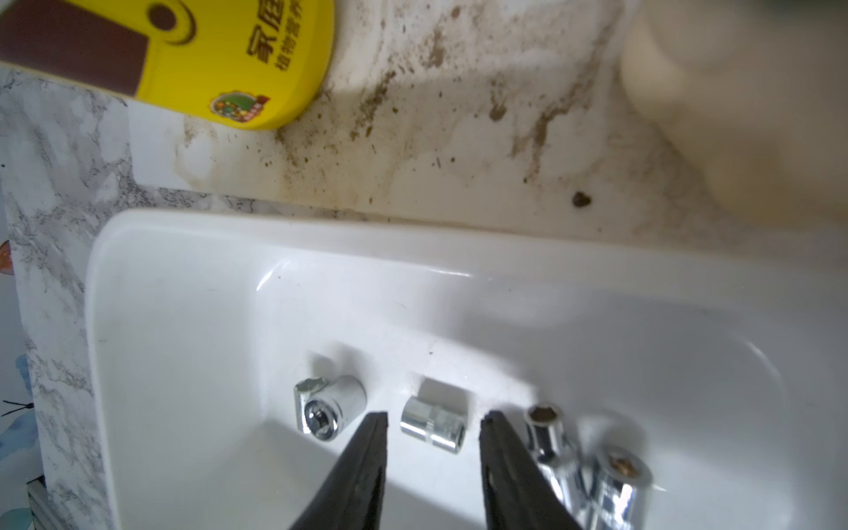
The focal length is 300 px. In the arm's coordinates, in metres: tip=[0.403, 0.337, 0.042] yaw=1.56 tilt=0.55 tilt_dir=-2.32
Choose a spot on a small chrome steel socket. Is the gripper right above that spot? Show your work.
Small chrome steel socket: at (432, 425)
Where the gripper would land: (454, 390)
Offset right in the image: about -0.010 m
Offset up in the image: about -0.017 m
Image right, in the arm's axes = (cos(yaw), sin(yaw)) = (cos(1.56), sin(1.56)) = (0.011, 1.000)
Image up, in the arm's axes = (-sin(yaw), cos(yaw)) = (-1.000, 0.011)
Move = offset right * image right + offset up * image up = -0.010 * (0.011, 1.000) + (-0.017) * (-1.000, 0.011) = (0.017, -0.010) m
New position = tip + move = (0.403, 0.337) + (0.017, -0.010) = (0.420, 0.327) m
Distance to move = sqrt(0.017^2 + (-0.010)^2) = 0.01972 m
Lined up (within 0.02 m)? 0.01972 < 0.02, so yes
